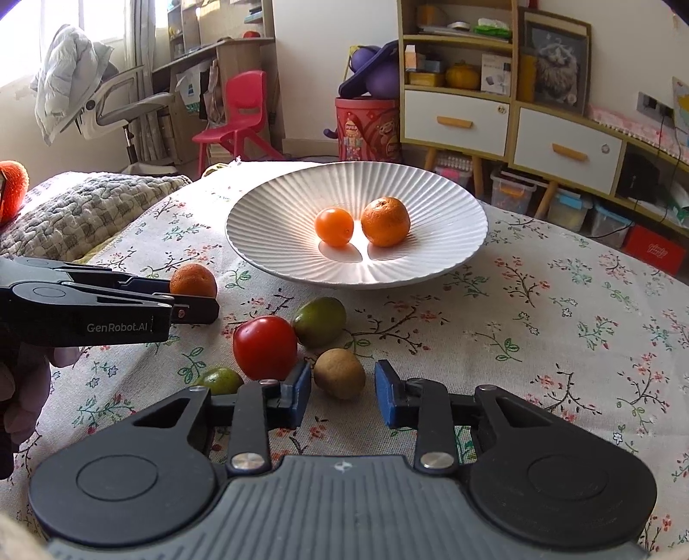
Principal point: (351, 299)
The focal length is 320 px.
- Could you estimate the x, y, z coordinates of the tangerine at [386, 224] relative to the camera? I'd like them in cm, and the axes are x right, y down, z forward.
= (3.4, -5.3, 24.4)
